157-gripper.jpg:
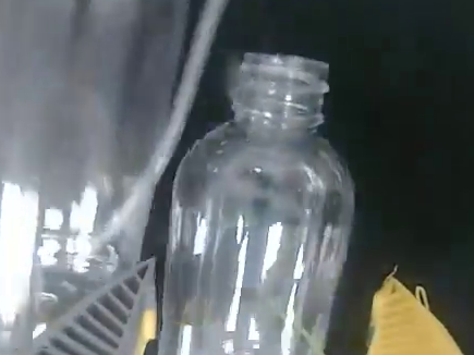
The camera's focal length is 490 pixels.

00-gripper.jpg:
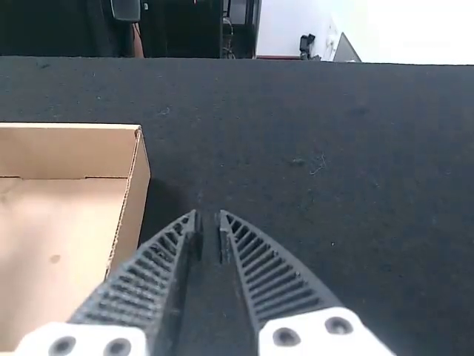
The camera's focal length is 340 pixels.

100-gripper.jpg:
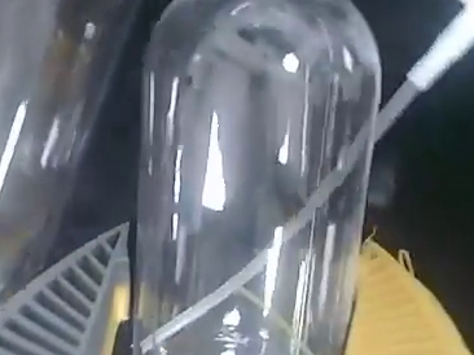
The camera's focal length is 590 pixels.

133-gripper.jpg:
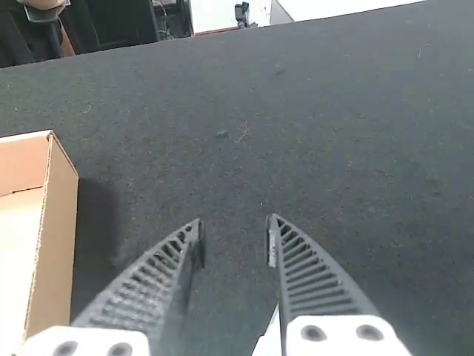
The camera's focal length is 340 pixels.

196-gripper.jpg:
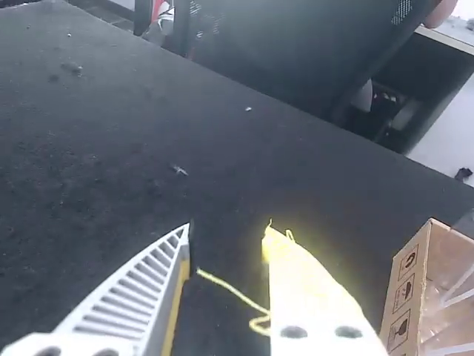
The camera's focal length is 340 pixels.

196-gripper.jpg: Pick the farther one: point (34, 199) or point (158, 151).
point (158, 151)
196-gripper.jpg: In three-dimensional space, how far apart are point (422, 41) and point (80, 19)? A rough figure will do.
103 cm
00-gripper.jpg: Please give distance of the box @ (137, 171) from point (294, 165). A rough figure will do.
13 cm
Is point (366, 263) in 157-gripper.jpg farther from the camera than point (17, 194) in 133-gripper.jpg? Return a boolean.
false
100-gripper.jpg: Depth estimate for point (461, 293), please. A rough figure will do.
15 cm
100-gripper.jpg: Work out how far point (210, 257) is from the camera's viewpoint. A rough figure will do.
10 cm
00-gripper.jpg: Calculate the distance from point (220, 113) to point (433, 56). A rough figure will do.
63 cm
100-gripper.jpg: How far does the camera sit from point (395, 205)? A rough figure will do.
14 cm
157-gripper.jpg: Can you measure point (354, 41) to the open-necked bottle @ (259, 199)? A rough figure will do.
6 cm
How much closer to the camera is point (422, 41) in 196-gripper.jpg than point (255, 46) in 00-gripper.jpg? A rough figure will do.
64 cm
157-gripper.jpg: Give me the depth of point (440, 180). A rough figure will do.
14 cm
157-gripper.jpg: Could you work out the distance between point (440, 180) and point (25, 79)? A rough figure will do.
12 cm
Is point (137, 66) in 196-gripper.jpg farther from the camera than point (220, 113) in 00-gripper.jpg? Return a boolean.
true
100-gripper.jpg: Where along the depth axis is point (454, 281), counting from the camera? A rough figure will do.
15 cm
